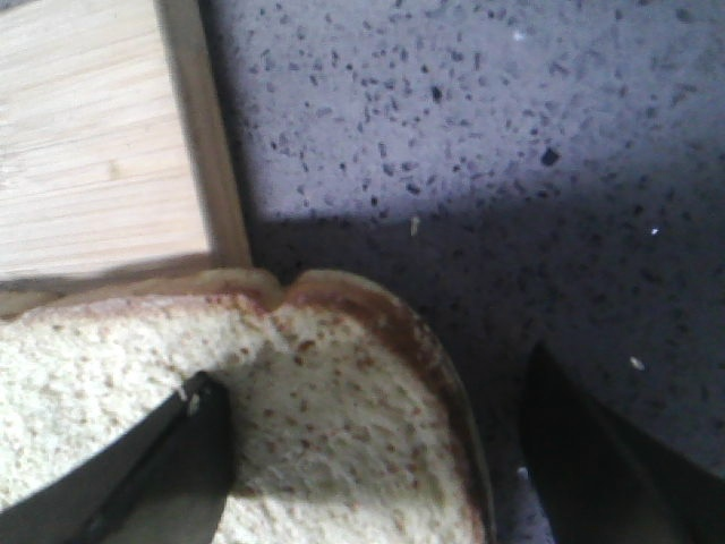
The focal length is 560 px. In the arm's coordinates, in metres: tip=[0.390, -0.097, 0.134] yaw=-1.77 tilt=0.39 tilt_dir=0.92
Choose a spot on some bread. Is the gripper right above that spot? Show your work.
Bread: pixel (358, 450)
Going straight down, the gripper lands at: (373, 412)
Offset right in the image ~ 0.000 m
Offset up in the image ~ -0.005 m
Image right, in the arm's axes = (cos(yaw), sin(yaw)) = (cos(-1.77), sin(-1.77)) = (-0.198, -0.980)
Image up, in the arm's axes = (-sin(yaw), cos(yaw)) = (0.980, -0.198)
Move = offset right * image right + offset up * image up = 0.000 * (-0.198, -0.980) + (-0.005) * (0.980, -0.198) = (-0.005, 0.001) m
New position = tip + move = (0.390, -0.097) + (-0.005, 0.001) = (0.385, -0.096) m
Length of the move = sqrt((-0.005)**2 + 0.001**2) = 0.005 m
Lined up (within 0.02 m)? 0.005 < 0.02, so yes
